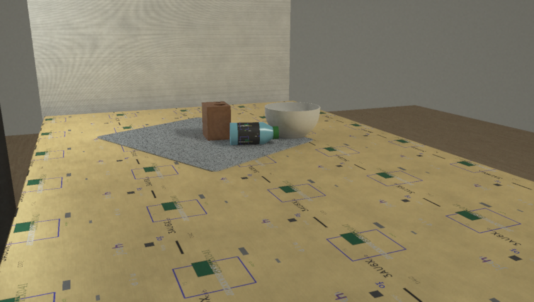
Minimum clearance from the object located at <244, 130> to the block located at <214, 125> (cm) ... 2.6
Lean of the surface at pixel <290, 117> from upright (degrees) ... 4
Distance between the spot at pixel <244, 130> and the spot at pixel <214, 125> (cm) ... 9.3
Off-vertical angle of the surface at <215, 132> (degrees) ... 0
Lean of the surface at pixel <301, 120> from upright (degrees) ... 9
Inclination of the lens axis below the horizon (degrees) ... 15
